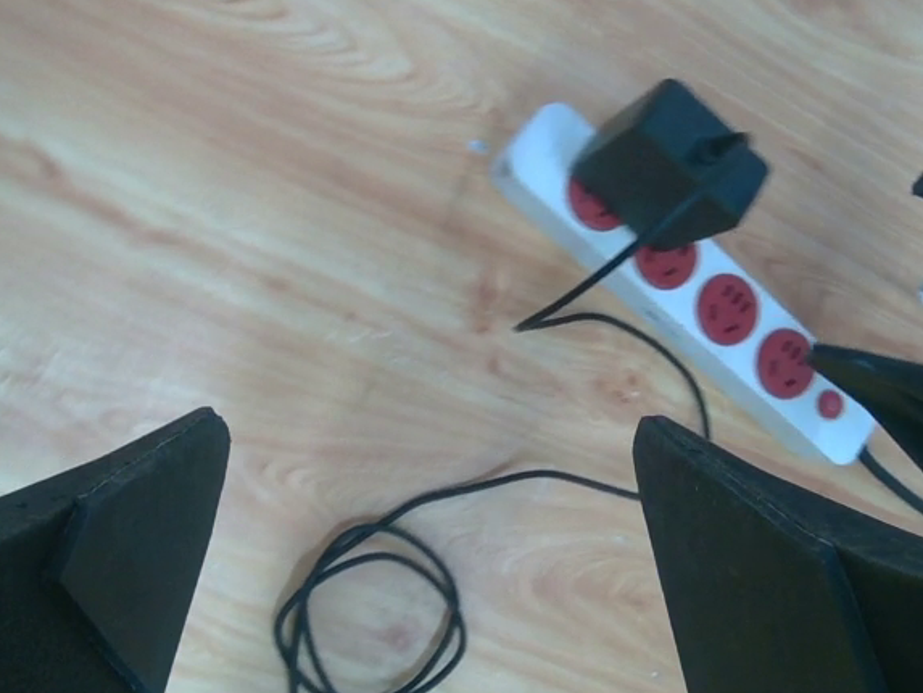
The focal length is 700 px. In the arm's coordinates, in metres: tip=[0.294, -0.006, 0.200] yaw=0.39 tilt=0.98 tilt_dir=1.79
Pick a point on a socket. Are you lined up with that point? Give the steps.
Socket: pixel (733, 342)
Going straight down, the gripper lands at: (337, 407)
Offset right in the image: about 0.196 m
Offset up in the image: about 0.037 m
Image right, in the arm's axes = (cos(yaw), sin(yaw)) = (cos(0.39), sin(0.39)) = (0.925, 0.380)
Image up, in the arm's axes = (-sin(yaw), cos(yaw)) = (-0.380, 0.925)
Move = offset right * image right + offset up * image up = 0.196 * (0.925, 0.380) + 0.037 * (-0.380, 0.925) = (0.167, 0.109) m
Target = tip + move = (0.294, -0.006) + (0.167, 0.109) = (0.461, 0.103) m
Distance to move = sqrt(0.167^2 + 0.109^2) = 0.199 m
Lined up (within 0.02 m)? 0.199 >= 0.02, so no
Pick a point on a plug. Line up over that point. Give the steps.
Plug: pixel (672, 170)
Going straight down, the gripper lands at: (337, 407)
Offset right in the image: about 0.122 m
Offset up in the image: about 0.100 m
Image right, in the arm's axes = (cos(yaw), sin(yaw)) = (cos(0.39), sin(0.39)) = (0.925, 0.380)
Image up, in the arm's axes = (-sin(yaw), cos(yaw)) = (-0.380, 0.925)
Move = offset right * image right + offset up * image up = 0.122 * (0.925, 0.380) + 0.100 * (-0.380, 0.925) = (0.075, 0.139) m
Target = tip + move = (0.294, -0.006) + (0.075, 0.139) = (0.369, 0.133) m
Distance to move = sqrt(0.075^2 + 0.139^2) = 0.158 m
Lined up before the move (within 0.02 m)? 0.158 >= 0.02, so no
